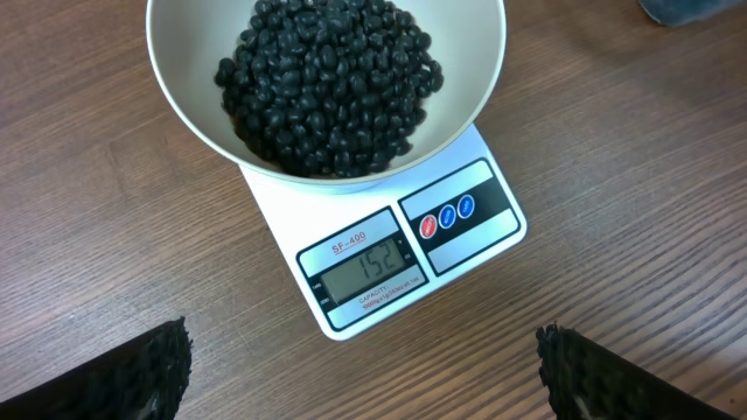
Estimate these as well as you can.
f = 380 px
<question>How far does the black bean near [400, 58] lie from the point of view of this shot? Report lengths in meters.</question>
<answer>0.227 meters</answer>
